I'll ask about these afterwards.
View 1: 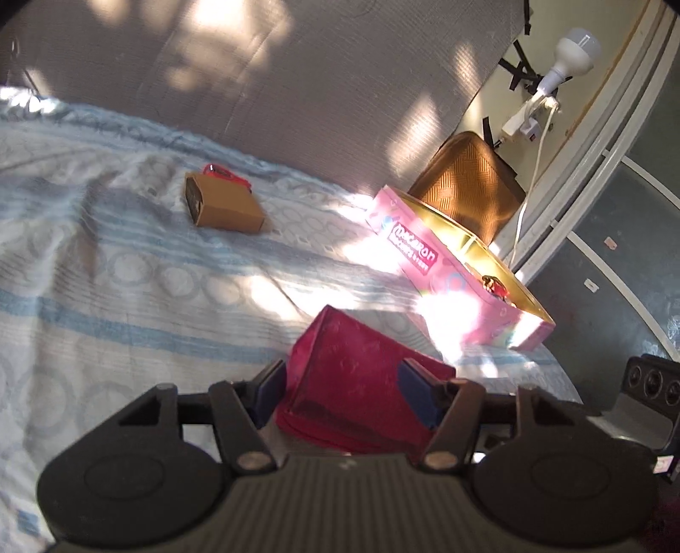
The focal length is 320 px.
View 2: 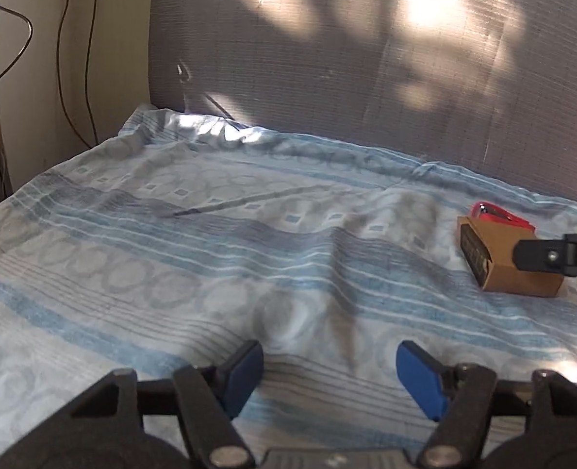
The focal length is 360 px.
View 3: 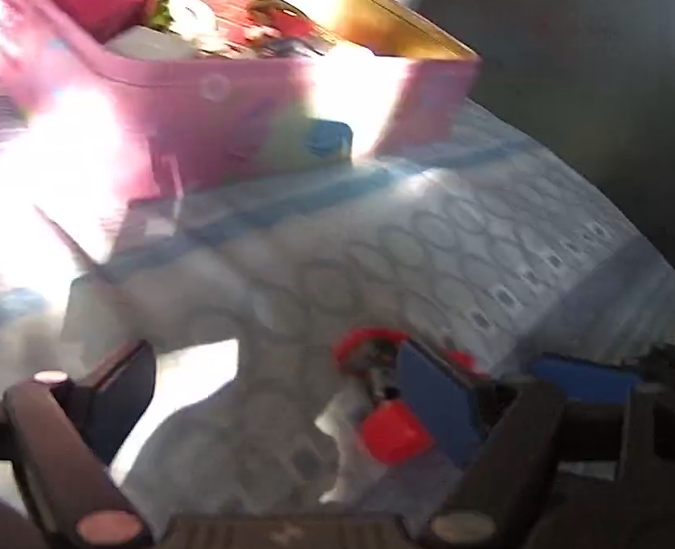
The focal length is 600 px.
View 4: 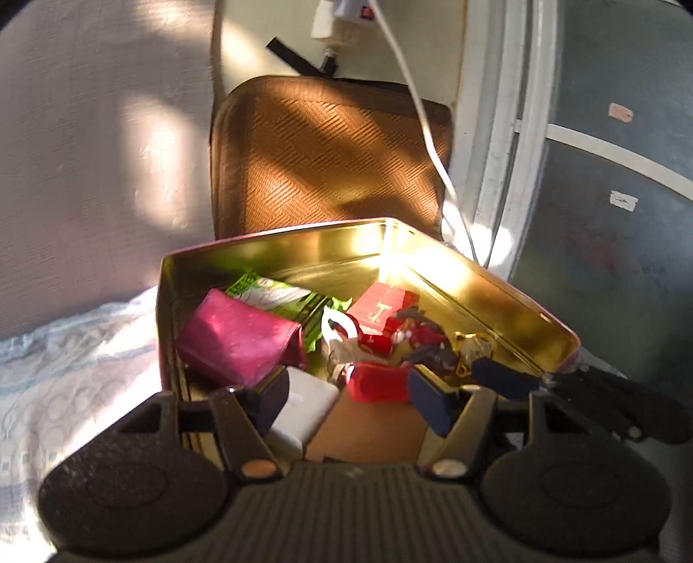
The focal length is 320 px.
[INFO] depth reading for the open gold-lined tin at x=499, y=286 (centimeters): 31.0
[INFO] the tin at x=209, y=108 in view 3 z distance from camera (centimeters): 24.5
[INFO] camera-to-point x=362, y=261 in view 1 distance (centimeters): 38.6
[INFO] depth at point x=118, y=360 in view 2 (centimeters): 14.4
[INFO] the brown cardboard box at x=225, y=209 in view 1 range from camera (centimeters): 25.3
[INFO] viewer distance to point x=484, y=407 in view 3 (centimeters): 11.1
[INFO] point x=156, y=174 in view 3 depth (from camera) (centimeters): 24.8
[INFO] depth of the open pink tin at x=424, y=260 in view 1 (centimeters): 42.1
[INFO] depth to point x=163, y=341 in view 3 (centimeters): 20.4
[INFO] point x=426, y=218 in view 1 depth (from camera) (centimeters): 62.9
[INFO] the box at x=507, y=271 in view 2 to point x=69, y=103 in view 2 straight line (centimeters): 59.3
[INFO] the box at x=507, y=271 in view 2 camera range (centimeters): 19.9
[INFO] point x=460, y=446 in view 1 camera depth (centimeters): 6.3
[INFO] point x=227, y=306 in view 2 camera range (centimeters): 17.6
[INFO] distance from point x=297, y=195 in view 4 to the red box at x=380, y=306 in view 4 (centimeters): 16.3
